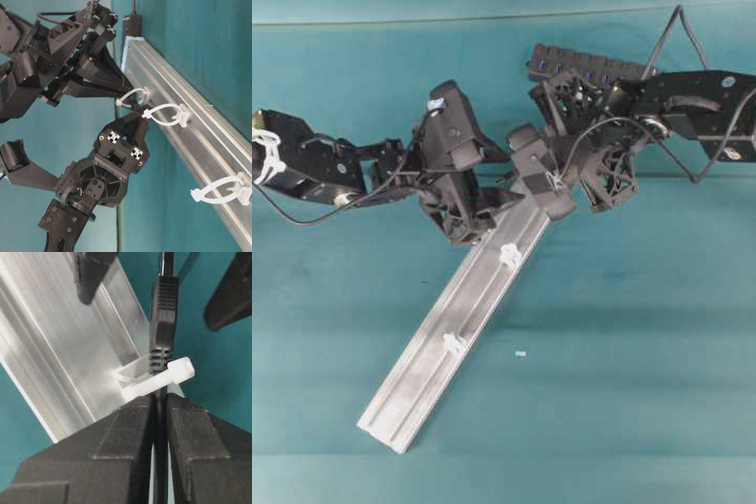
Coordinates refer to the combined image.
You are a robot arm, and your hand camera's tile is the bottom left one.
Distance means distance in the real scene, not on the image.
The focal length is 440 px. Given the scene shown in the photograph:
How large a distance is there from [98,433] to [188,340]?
0.125 metres

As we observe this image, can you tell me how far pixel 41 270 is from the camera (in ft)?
0.538

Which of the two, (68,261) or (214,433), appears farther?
(68,261)

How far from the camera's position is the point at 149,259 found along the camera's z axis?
20.5 cm

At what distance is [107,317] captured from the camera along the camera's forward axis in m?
0.176

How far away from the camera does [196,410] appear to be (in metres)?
0.128

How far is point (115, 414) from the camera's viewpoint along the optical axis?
126 millimetres

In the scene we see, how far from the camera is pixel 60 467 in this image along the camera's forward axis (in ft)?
0.285

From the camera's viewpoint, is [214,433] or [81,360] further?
[81,360]

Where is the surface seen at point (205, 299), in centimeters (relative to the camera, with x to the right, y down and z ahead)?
(4.0, -4.0, 22.0)

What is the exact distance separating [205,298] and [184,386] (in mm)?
46

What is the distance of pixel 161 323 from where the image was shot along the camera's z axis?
13.3 cm

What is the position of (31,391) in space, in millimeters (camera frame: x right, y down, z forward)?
(-36, 5, 171)

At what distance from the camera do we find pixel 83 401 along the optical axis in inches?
7.13

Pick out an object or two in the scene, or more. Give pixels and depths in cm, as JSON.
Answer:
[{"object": "plug", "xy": [163, 311], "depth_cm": 13.3}]

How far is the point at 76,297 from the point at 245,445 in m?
0.098

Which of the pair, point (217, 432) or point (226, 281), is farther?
point (226, 281)

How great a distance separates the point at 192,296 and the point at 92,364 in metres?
0.070
